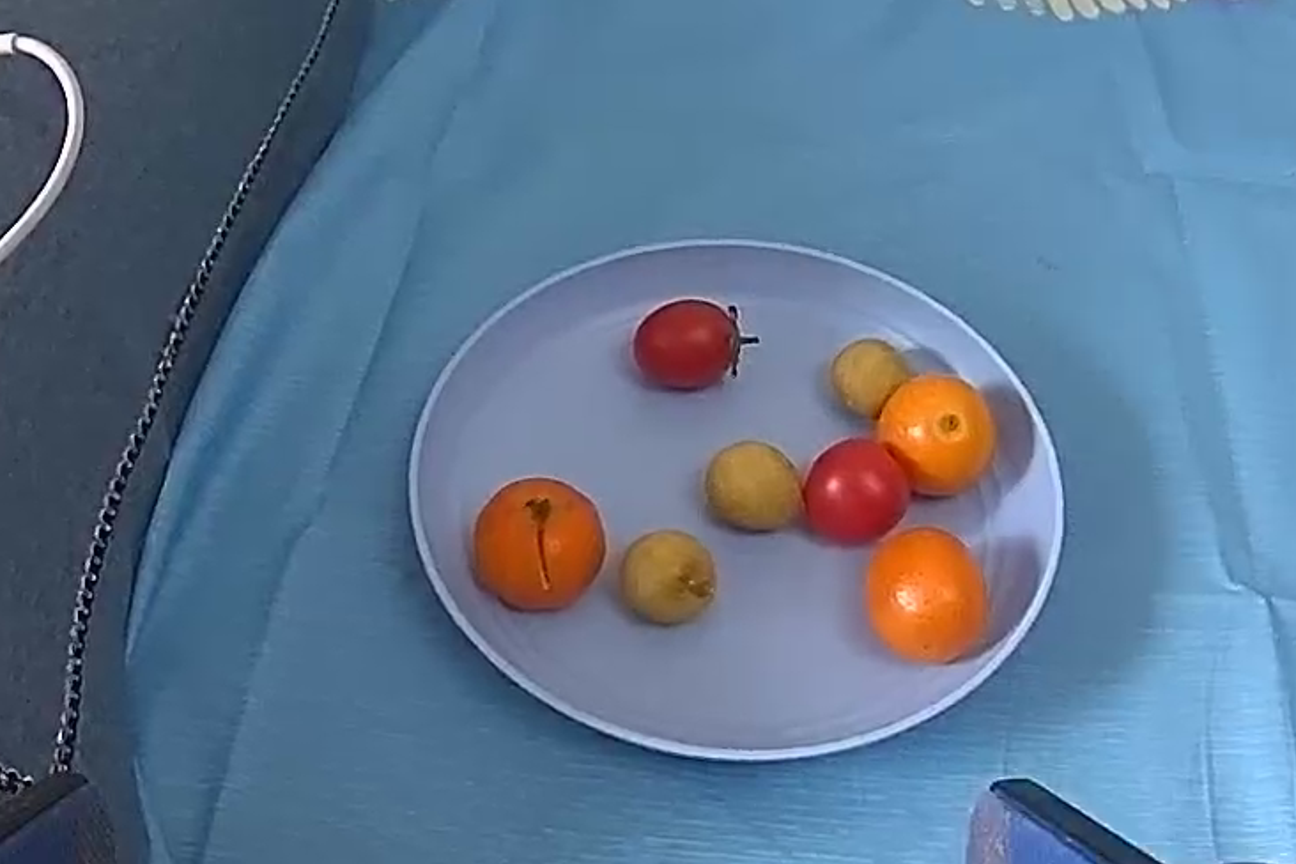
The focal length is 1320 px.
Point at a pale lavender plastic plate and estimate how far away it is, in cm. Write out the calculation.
Pixel: (778, 666)
Opposite edges: (411, 501), (1061, 501)
Apparent span = 1061 - 411 = 650 px
True span: about 19.0 cm
Depth = focal length * true span / apparent span = 1320 * 19.0 / 650 = 38.6 cm
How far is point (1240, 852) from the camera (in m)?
0.313
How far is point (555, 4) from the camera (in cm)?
55.5
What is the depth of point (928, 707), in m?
0.322
